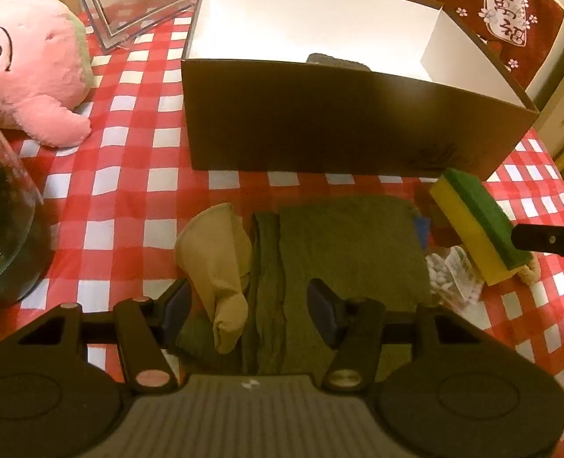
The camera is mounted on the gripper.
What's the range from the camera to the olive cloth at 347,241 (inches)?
Roughly 9.6 inches
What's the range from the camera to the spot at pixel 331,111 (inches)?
Roughly 9.4 inches
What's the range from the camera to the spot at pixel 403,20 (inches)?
Roughly 15.2 inches
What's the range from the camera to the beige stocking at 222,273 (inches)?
Roughly 8.0 inches
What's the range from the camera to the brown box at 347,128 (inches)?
Roughly 10.1 inches
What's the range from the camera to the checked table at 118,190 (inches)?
Roughly 10.5 inches
